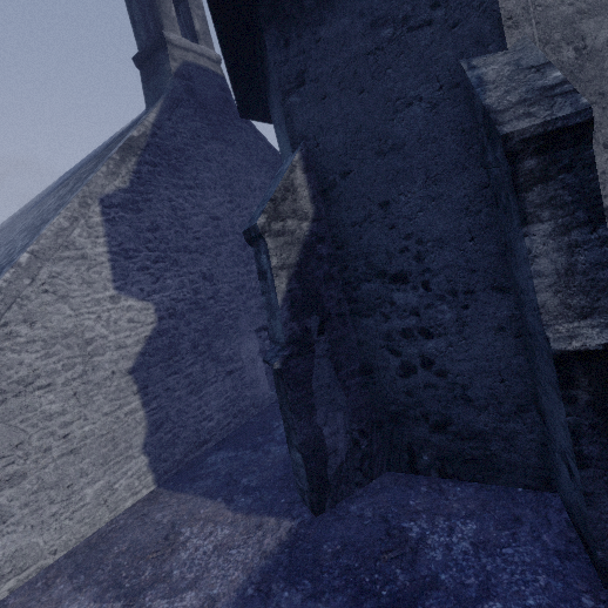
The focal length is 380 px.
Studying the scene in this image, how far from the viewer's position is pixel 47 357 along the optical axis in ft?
20.5

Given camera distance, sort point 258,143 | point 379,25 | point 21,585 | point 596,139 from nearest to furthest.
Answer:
point 596,139 < point 379,25 < point 21,585 < point 258,143

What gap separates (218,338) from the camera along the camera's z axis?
9.18m

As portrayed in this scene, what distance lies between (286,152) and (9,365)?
5.46m

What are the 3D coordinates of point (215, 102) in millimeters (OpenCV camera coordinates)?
(-2382, -5488, 10172)

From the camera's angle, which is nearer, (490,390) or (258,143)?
(490,390)

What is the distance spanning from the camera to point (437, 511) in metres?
4.74

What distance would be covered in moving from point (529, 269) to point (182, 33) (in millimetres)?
11942

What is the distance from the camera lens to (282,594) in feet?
13.8

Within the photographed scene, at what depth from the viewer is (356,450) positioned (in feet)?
18.4

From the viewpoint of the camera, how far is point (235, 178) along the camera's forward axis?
10.4 m

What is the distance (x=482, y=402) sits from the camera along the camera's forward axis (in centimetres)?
473

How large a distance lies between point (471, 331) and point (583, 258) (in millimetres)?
1746

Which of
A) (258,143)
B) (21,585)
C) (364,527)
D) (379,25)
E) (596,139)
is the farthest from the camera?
(258,143)

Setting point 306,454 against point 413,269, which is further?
point 306,454

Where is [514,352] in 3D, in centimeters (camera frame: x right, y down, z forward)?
(253, 58, 437)

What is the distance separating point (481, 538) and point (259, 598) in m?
2.52

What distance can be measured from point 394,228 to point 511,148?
6.32ft

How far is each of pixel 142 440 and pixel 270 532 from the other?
334 cm

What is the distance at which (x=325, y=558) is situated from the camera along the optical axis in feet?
14.9

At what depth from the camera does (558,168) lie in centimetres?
302

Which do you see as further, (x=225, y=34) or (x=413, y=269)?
(x=225, y=34)

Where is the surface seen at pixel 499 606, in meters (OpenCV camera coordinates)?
(1.77, 2.72, 3.39)
